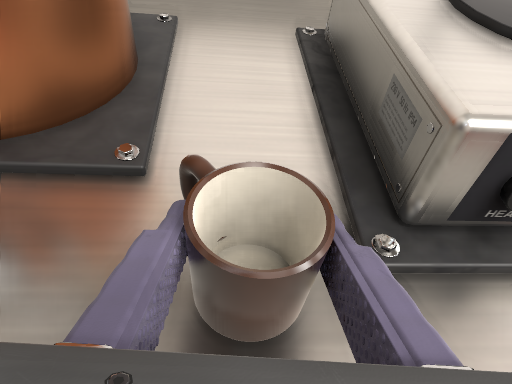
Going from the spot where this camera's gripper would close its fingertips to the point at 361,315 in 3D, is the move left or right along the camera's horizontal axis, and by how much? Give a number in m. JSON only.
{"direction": "right", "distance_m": 0.036}

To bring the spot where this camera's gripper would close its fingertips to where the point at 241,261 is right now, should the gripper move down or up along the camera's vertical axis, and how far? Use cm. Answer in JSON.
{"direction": "down", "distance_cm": 2.3}

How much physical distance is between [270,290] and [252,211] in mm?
67

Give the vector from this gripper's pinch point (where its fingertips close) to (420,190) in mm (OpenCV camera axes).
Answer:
(111, -20, 40)

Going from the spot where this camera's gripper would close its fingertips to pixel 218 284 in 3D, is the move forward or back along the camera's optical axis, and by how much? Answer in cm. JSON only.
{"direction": "back", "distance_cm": 5.2}

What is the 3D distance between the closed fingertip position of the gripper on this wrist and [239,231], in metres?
0.017

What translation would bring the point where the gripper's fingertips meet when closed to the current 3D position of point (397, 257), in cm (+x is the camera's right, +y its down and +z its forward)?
(9.8, 2.6, 4.8)

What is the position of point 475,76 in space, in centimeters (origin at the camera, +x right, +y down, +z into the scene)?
(14.1, -7.4, 23.8)

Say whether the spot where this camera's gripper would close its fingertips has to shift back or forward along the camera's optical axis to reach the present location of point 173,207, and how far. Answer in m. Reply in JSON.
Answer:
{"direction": "back", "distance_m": 0.019}

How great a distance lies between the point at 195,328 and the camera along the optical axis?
0.221 meters

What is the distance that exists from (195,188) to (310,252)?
0.223 ft

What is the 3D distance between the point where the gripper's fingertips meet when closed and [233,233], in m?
0.019

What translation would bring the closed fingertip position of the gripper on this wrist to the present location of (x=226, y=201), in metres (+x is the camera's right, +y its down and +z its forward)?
(-0.015, -0.014, -0.009)

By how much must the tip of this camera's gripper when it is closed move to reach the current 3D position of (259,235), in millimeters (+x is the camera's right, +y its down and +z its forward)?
(3, 7, 18)

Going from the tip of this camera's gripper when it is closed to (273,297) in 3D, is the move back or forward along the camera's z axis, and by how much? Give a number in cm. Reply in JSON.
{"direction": "back", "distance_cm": 5.1}

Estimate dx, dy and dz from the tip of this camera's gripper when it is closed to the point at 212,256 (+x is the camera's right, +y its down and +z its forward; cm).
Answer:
(-1.6, 0.7, -6.1)

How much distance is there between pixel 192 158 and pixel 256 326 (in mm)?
92

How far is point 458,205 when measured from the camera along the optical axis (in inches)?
9.99

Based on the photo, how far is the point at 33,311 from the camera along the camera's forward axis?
0.717ft

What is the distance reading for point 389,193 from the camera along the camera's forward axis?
289 millimetres
